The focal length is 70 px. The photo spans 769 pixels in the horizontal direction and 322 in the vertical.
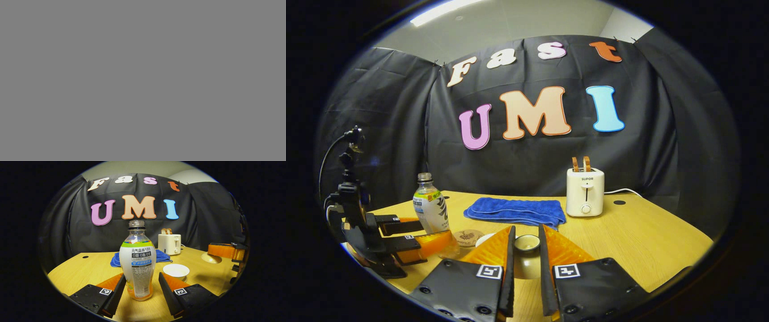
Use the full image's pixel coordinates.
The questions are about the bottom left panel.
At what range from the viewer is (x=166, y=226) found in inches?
30.78

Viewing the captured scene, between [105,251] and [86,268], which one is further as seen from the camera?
[105,251]

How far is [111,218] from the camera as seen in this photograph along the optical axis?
0.582 m

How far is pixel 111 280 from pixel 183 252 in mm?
614

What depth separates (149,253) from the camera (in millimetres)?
98

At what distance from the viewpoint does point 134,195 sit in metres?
0.620

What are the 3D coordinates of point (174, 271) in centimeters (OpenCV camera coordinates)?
(9.4, 10.0, 18.6)

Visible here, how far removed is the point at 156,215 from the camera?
0.733 metres

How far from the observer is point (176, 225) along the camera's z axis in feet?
2.590

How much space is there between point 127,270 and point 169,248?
422 millimetres

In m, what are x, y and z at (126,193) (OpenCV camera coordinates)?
(-0.180, -0.593, 0.583)

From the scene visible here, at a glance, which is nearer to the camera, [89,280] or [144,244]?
[144,244]

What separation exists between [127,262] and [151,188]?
0.999 metres

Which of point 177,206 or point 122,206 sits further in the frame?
point 177,206

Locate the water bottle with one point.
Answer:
[138, 261]

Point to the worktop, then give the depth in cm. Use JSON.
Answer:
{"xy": [89, 270], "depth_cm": 23.6}

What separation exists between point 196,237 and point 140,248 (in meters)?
1.047

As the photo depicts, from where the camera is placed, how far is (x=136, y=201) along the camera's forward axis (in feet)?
2.061

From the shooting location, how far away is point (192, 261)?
34.1 cm
